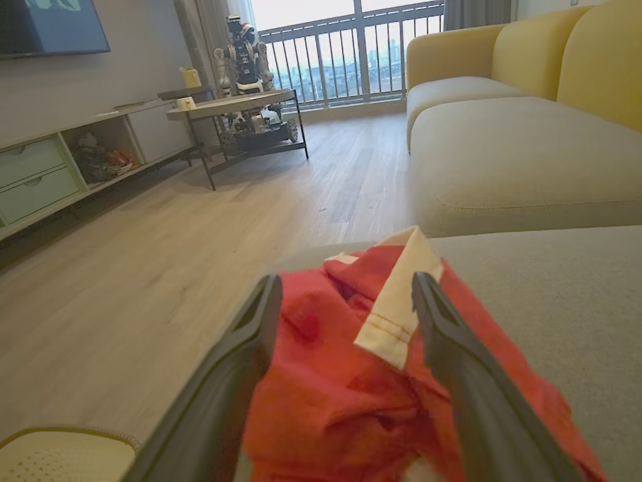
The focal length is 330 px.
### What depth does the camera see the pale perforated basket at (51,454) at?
I'd estimate 544 millimetres.

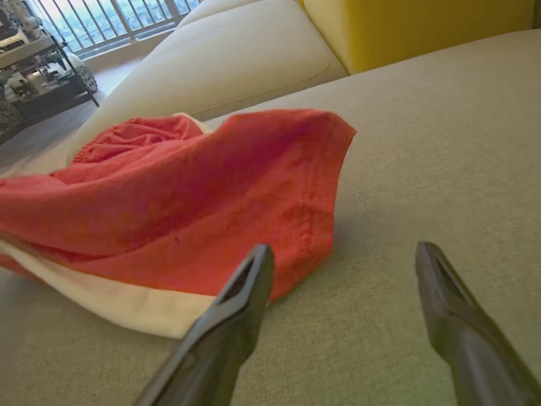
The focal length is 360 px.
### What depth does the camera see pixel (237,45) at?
I'd estimate 930 millimetres.

